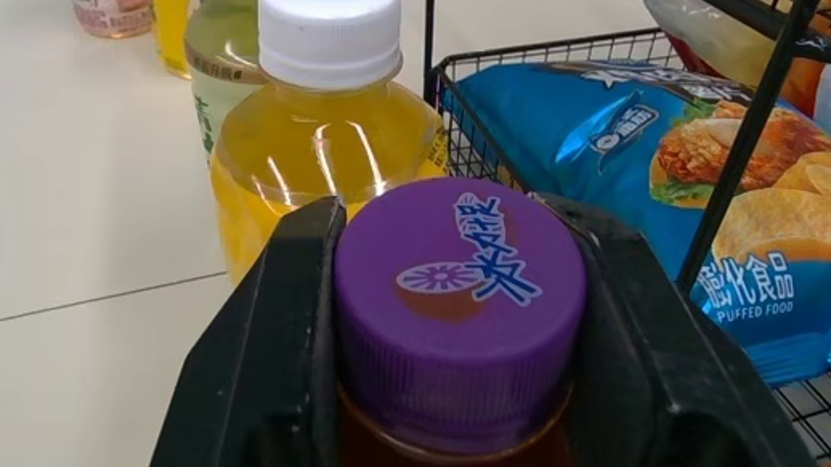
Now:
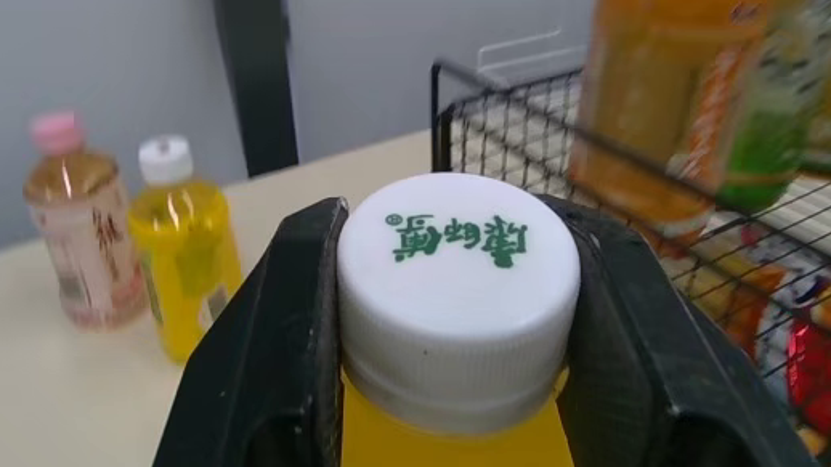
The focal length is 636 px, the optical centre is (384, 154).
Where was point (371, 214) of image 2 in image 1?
moved
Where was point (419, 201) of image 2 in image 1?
moved
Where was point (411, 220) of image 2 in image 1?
moved
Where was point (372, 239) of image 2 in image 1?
moved
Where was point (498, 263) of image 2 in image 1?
moved
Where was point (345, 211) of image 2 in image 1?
on the gripper
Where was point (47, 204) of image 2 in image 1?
out of view
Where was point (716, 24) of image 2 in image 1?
out of view
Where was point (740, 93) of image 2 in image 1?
out of view
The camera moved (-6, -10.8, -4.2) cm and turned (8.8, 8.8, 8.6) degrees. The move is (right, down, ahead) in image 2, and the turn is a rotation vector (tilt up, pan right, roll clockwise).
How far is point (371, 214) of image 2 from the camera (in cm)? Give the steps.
Match in image 1: it moved, so can't triangulate
Estimated depth: about 8.6 cm
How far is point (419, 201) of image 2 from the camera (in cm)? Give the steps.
Match in image 1: it moved, so can't triangulate
Estimated depth: about 8.8 cm
